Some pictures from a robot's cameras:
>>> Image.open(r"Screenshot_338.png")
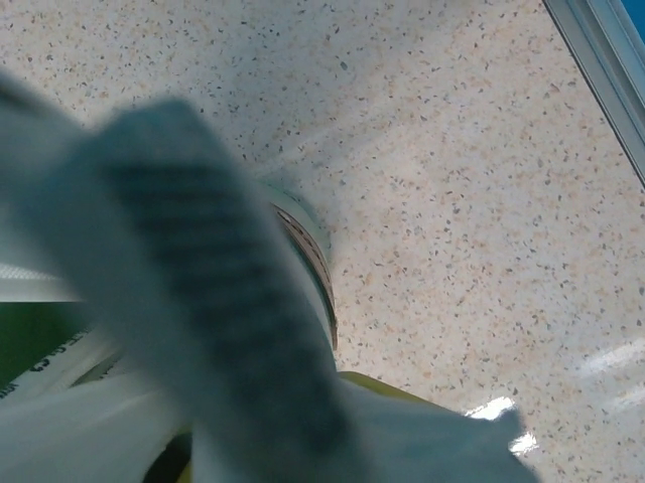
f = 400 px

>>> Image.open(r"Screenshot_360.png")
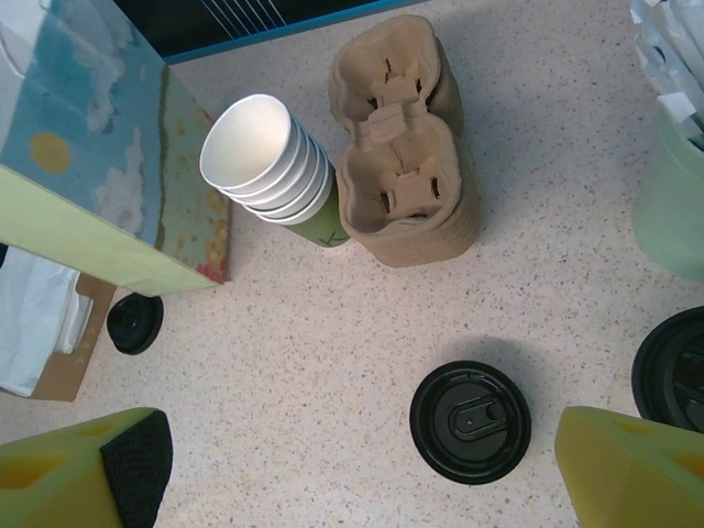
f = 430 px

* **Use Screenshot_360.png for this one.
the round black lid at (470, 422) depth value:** 13 in.
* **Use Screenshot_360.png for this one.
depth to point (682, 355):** 9 in.
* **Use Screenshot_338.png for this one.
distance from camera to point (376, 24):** 9 in.
